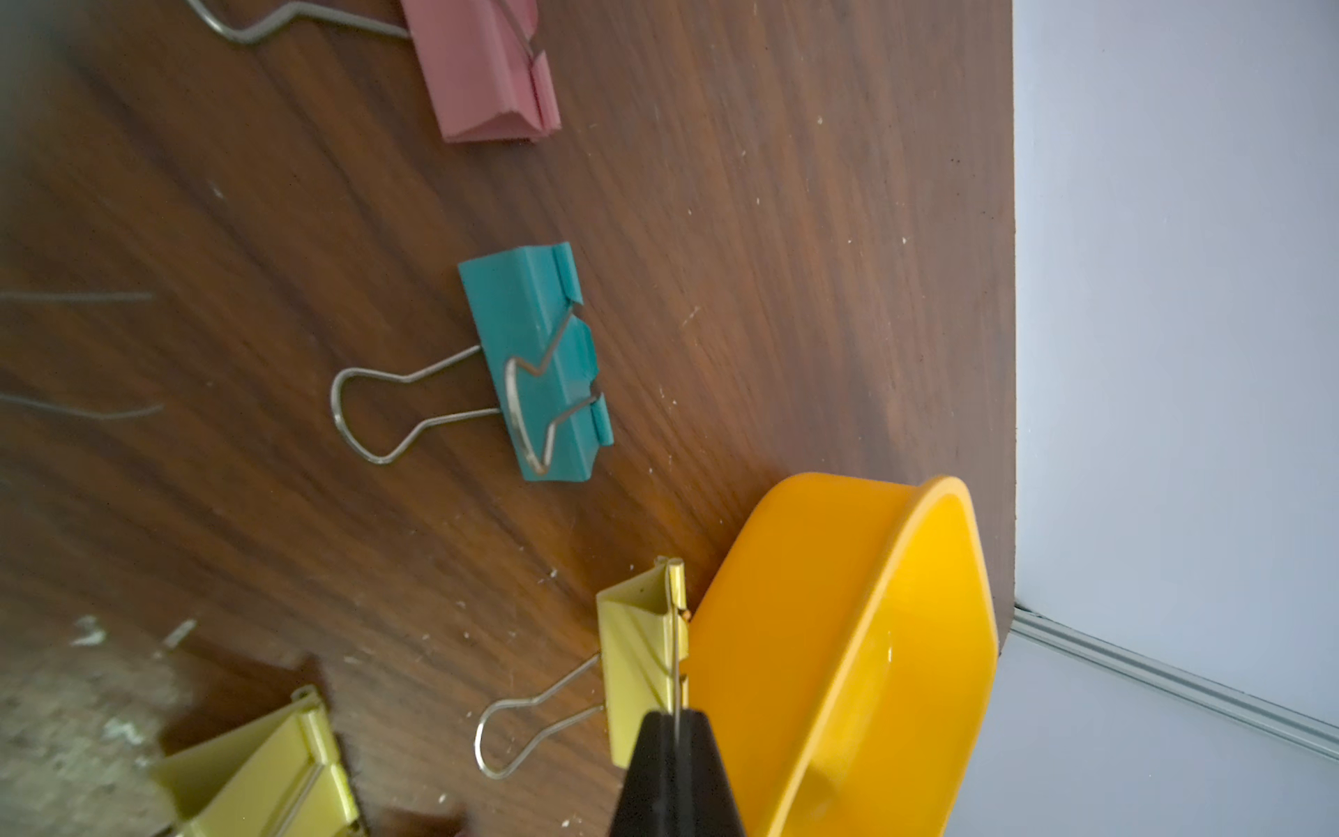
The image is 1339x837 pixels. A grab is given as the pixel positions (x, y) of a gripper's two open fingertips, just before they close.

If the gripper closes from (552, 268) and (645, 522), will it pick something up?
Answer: No

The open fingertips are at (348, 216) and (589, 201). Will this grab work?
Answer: No

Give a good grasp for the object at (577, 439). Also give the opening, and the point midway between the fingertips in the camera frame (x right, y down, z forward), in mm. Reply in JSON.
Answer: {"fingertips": [[448, 401], [614, 338]], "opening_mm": 49, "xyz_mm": [-34, -20, 124]}

